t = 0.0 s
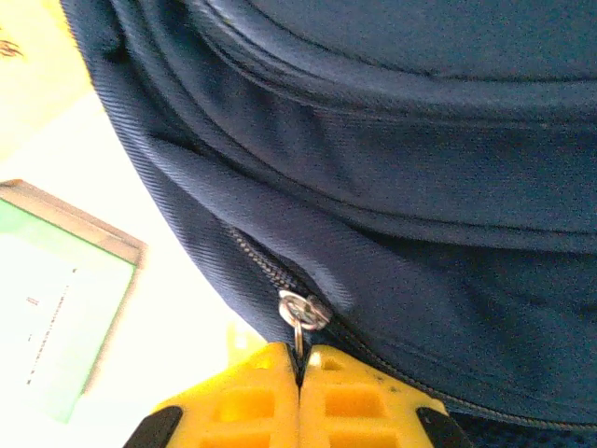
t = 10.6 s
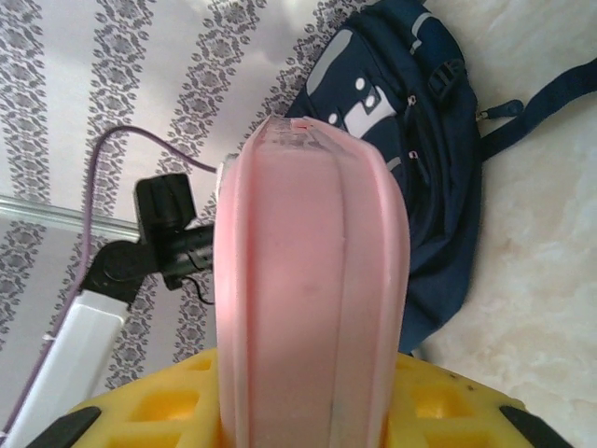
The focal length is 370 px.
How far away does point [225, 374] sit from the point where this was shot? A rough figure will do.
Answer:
59 mm
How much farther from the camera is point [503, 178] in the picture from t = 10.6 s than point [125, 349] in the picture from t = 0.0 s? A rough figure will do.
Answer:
127 mm
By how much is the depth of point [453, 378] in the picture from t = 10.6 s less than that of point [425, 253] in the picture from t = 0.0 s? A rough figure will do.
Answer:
29 mm
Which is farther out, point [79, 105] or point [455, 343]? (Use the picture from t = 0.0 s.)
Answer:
Point [79, 105]
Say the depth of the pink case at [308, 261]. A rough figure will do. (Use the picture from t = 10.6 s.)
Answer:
56 mm
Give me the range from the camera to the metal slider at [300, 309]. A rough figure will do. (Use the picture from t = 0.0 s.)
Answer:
96 mm
